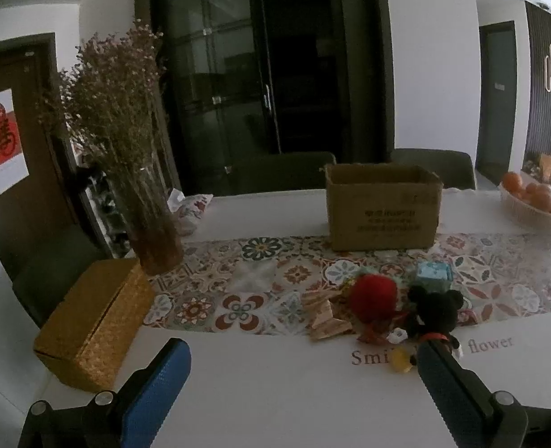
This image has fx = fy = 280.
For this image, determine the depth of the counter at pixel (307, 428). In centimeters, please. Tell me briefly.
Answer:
About 26cm from the camera.
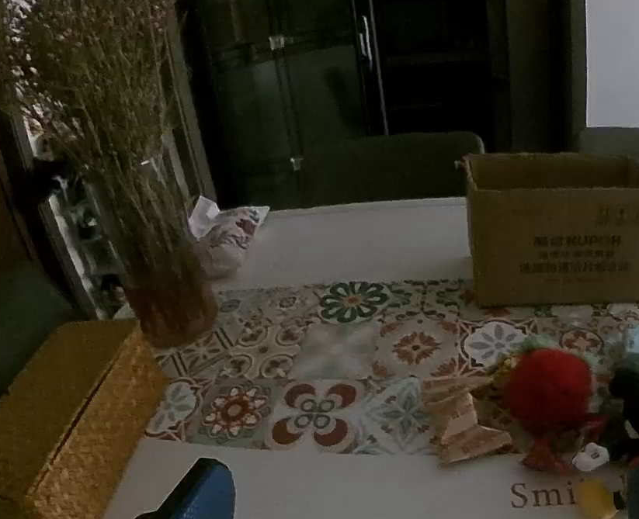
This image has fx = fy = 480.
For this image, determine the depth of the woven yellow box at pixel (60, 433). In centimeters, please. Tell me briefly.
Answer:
About 38cm from the camera.
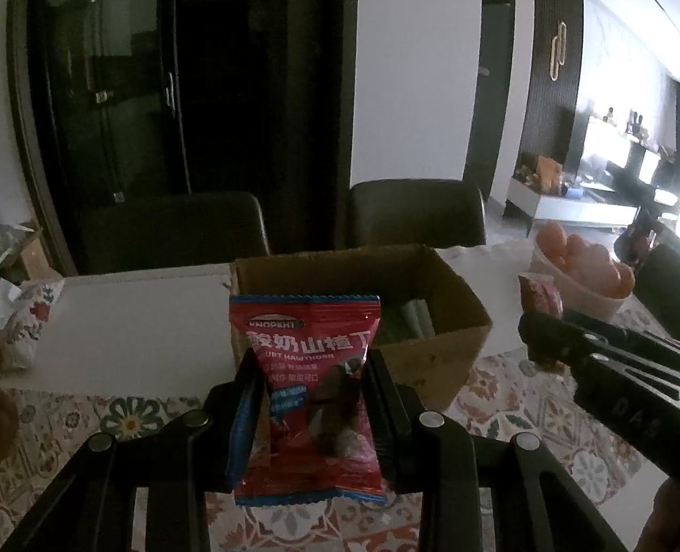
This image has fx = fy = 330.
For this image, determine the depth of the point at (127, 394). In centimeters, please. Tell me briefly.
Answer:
About 35cm from the camera.
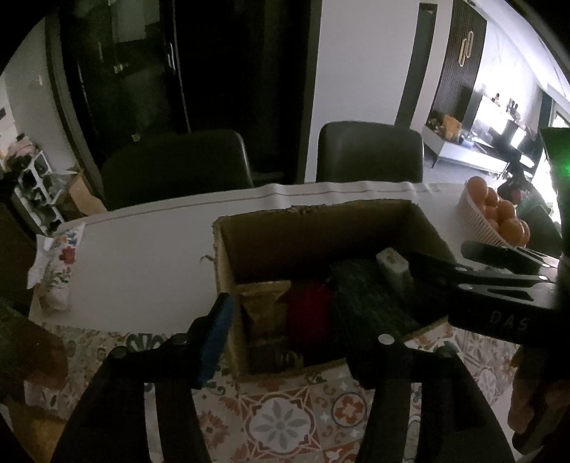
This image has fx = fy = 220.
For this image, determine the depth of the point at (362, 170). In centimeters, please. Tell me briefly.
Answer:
About 53cm from the camera.
